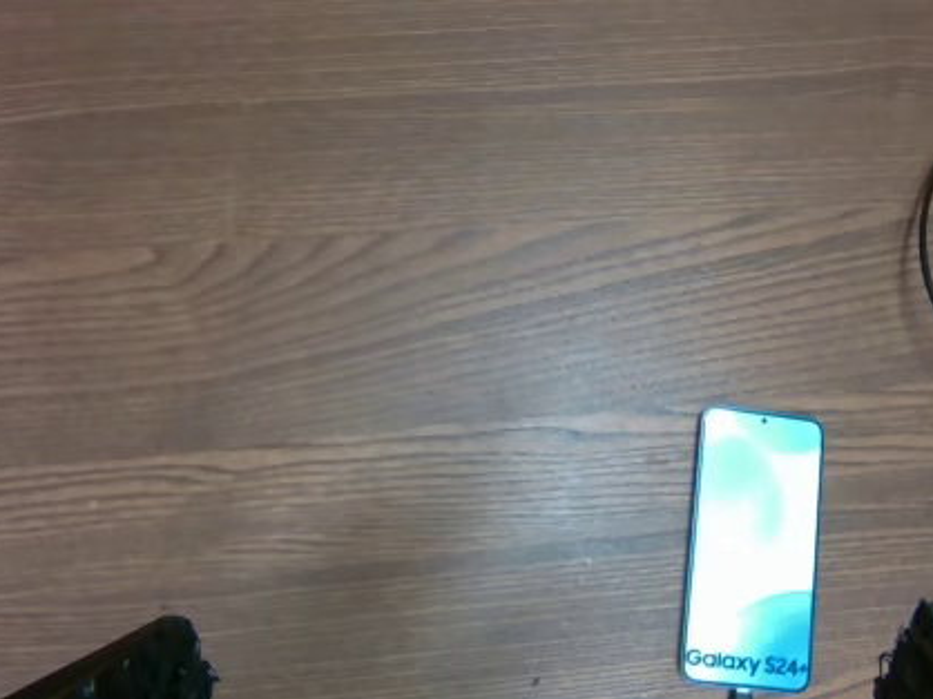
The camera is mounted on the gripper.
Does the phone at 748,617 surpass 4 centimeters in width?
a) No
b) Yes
b)

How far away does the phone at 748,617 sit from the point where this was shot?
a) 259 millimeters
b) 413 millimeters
b)

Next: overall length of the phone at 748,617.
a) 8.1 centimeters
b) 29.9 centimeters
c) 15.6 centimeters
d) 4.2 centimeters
c)

